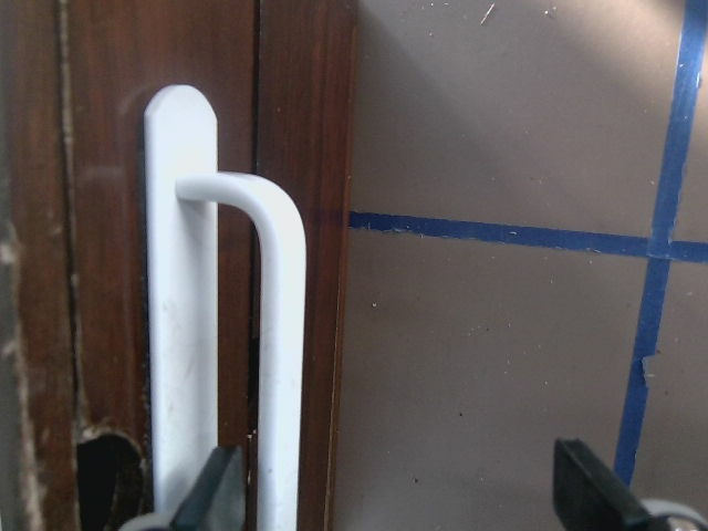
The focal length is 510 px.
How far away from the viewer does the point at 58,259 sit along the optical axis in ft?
0.333

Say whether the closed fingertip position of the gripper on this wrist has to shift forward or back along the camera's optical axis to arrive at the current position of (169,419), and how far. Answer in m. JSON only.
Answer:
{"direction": "back", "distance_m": 0.023}

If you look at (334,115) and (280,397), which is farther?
(334,115)

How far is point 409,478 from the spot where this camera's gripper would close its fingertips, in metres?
0.160

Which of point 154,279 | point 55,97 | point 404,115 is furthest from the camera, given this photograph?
point 404,115

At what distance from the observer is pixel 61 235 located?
4.01 inches

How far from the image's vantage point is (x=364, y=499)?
12.42 inches

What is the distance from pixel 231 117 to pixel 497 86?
0.501ft

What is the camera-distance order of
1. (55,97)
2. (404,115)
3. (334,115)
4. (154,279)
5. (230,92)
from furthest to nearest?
(404,115) → (334,115) → (230,92) → (154,279) → (55,97)

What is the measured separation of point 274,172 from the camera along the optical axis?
0.192m

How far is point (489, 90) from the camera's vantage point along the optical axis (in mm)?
258

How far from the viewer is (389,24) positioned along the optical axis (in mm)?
268

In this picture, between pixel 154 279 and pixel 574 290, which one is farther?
pixel 574 290

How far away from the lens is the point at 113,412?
0.402 feet

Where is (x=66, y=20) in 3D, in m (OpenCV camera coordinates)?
(-0.056, -0.048, 0.098)

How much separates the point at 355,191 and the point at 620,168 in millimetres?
134

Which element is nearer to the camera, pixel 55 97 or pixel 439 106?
pixel 55 97

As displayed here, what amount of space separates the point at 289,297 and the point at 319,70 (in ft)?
0.443

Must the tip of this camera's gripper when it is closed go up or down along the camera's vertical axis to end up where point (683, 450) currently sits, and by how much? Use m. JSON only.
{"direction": "down", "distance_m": 0.034}

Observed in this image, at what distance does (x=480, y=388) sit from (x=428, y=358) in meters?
0.032

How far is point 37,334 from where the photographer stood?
0.098m

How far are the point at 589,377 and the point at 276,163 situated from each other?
19.3 cm

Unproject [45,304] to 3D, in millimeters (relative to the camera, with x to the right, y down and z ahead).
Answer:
(-60, 7, 100)

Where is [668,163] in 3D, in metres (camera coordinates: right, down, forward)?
(0.146, -0.049, 0.239)

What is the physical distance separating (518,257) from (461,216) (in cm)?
3.6

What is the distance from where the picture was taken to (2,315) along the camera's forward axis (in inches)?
3.66

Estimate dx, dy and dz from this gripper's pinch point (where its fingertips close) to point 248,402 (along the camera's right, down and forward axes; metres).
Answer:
(-0.051, -0.009, 0.025)
